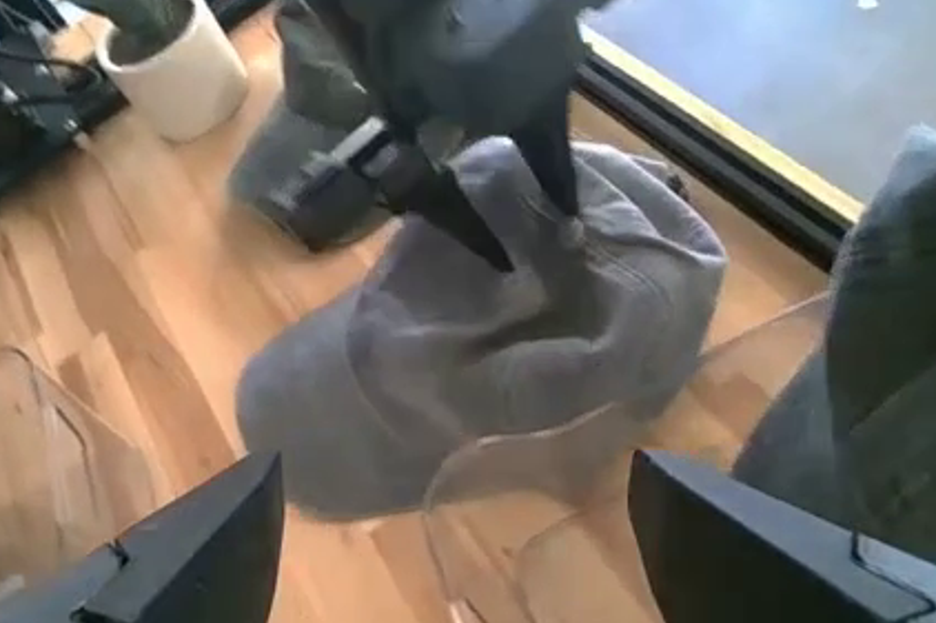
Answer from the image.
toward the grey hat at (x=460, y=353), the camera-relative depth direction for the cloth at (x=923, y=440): farther
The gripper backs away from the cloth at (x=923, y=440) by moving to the left.
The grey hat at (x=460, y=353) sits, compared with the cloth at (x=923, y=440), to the left in the photo.
